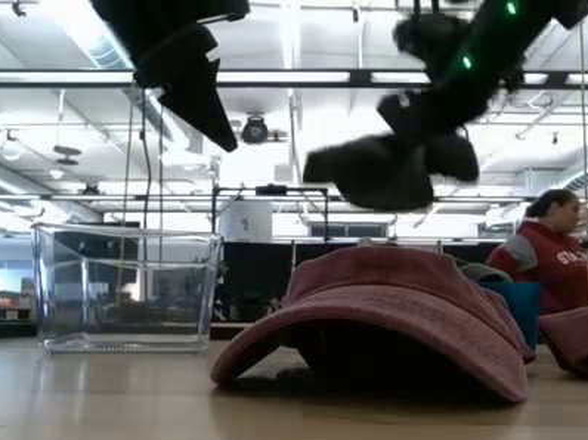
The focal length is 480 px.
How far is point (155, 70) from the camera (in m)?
0.32
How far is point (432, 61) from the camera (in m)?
0.46
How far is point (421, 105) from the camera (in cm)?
44.0
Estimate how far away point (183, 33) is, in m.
0.32
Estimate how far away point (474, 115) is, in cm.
50.2
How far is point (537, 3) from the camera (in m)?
0.37
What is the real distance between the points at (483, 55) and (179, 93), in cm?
26.0
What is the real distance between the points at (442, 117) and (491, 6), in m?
0.09
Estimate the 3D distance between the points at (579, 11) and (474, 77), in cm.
9.2
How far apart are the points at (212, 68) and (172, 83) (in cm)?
3.4
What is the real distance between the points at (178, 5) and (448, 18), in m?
0.26
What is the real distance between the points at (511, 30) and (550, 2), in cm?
3.2
